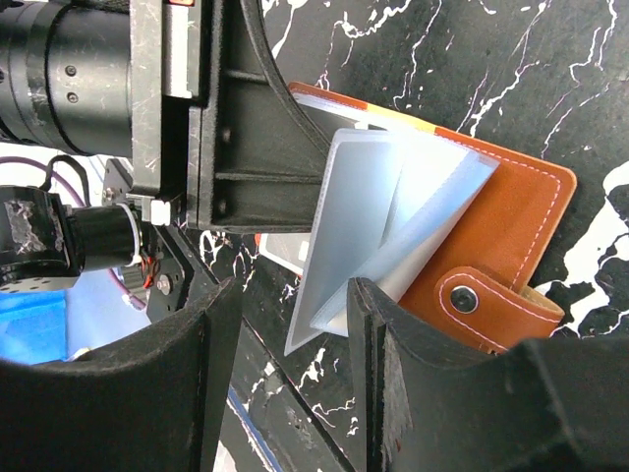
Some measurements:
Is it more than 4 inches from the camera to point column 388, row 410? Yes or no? no
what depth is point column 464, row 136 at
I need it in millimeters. Maybe 151 millimeters.
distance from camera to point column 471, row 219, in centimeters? Estimated at 15.4 centimeters.
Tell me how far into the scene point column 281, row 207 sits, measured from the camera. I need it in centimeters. I'd estimate 16.8 centimeters.
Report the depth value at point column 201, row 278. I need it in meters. The camera is 0.333 meters from point column 201, row 278.
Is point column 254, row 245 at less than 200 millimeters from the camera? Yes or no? no
